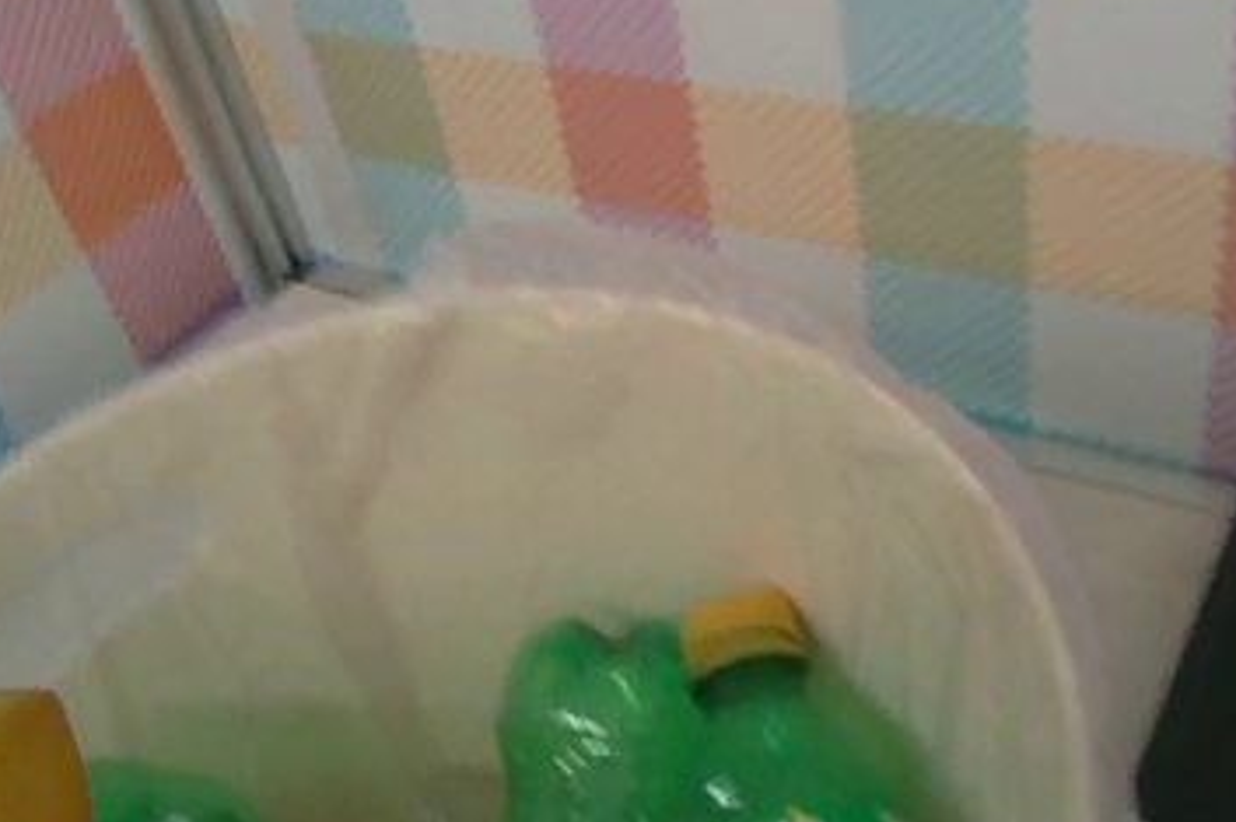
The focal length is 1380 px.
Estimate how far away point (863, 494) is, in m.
0.312
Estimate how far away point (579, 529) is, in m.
0.380
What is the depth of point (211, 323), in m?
0.909
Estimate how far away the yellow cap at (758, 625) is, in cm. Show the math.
True size ≈ 3.1 cm
Edges: (685, 641), (801, 616)
Size in pixels = √((801 − 685)² + (641 − 616)²) = 119 px
Depth = focal length × true size / size in pixels = 1380 × 3.1 / 119 = 35.9 cm
